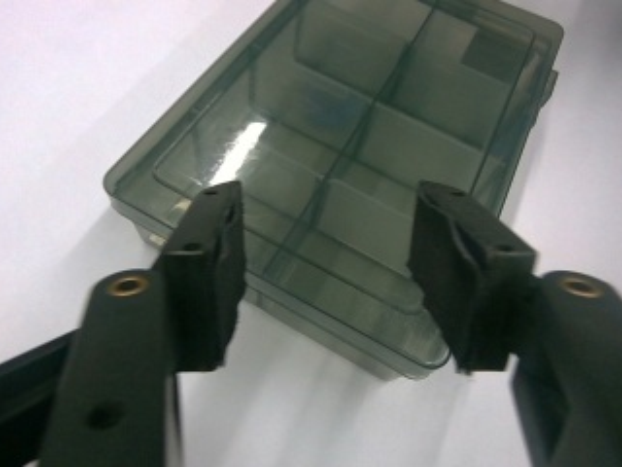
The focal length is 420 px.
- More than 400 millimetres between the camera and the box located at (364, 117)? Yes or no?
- No
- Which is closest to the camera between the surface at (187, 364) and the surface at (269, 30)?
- The surface at (187, 364)
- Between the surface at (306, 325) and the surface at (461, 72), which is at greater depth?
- The surface at (461, 72)
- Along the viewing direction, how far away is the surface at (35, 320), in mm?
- 168 millimetres
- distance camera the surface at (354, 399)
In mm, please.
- 172 millimetres
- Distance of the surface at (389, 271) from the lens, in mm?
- 197 millimetres
